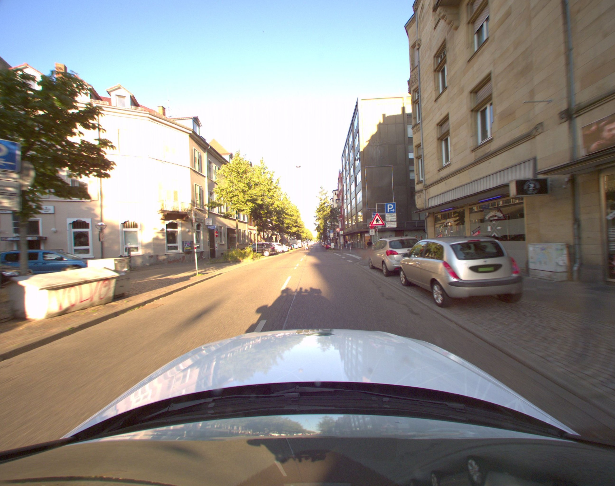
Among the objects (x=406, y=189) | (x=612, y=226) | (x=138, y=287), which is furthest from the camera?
(x=406, y=189)

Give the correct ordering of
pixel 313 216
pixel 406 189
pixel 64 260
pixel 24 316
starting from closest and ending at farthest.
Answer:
1. pixel 24 316
2. pixel 64 260
3. pixel 406 189
4. pixel 313 216

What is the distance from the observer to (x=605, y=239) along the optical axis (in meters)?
5.68

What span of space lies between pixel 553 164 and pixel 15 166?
13.3m

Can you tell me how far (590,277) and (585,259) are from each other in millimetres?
486

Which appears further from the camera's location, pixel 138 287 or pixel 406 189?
pixel 406 189

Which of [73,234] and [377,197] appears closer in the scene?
[73,234]

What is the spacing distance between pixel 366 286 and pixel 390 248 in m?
2.51

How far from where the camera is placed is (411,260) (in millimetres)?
6626

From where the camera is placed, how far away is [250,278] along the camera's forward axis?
1027 centimetres

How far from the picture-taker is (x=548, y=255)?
660cm

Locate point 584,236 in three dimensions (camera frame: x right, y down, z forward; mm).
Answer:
(7201, -130, 6070)

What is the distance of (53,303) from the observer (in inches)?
192

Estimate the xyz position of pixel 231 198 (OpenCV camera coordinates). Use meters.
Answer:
(-7.77, -4.15, 22.26)

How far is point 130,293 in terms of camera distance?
7083 mm

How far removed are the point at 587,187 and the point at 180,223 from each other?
25826 millimetres

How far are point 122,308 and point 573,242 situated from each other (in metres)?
11.9

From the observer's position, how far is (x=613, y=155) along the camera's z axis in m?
4.70

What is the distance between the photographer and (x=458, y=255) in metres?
4.85

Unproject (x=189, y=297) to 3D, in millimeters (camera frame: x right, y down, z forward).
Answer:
(-3626, 1640, 6821)

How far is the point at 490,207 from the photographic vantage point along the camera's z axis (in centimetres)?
1247

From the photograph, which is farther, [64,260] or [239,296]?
[64,260]

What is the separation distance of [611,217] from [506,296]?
11.9 feet
